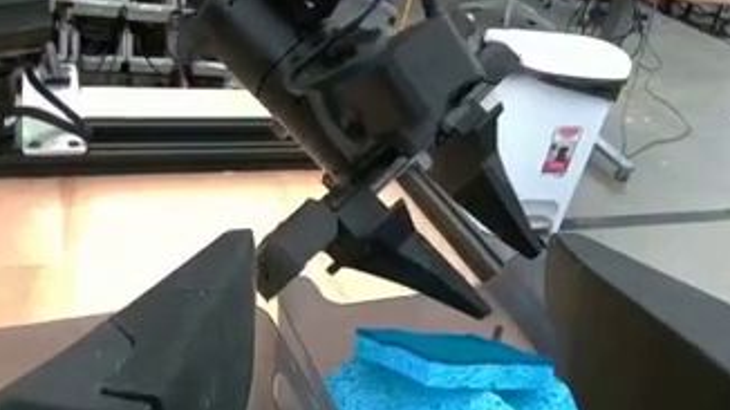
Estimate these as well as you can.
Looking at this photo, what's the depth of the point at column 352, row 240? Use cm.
32.2 cm
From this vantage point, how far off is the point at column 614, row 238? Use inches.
94.9 in
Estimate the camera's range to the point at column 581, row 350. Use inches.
3.9 in
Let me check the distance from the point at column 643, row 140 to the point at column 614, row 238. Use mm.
990 mm
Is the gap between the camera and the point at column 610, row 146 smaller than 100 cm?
No
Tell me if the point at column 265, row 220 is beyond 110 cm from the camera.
No
